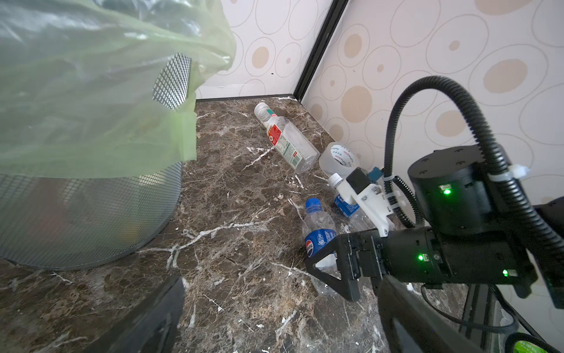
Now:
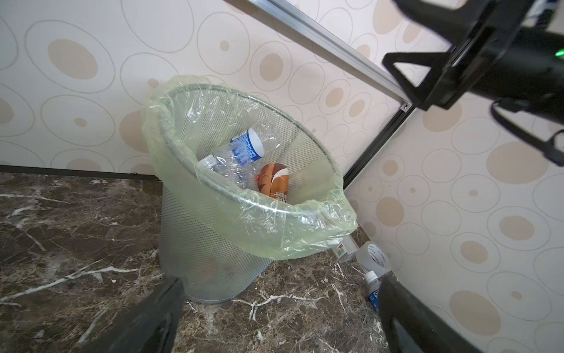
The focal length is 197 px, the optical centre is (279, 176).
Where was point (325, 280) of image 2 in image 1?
[279, 196]
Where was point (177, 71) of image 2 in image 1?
out of view
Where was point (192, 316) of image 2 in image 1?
[64, 290]
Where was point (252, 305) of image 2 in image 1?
[171, 250]
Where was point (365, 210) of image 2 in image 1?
[329, 112]
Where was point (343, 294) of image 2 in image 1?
[303, 207]
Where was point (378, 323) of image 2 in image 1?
[346, 226]
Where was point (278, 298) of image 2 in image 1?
[211, 232]
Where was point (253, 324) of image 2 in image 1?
[173, 273]
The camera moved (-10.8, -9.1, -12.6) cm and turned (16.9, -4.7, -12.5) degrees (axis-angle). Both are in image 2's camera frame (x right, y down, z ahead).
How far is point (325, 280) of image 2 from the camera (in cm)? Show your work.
Same point in image 1: (279, 196)
Lens distortion: small, but non-square pixels can throw off triangulation
Estimated depth ≈ 51.3 cm
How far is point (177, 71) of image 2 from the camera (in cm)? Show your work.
Same point in image 1: out of view, so can't triangulate
Estimated depth ≈ 39.5 cm
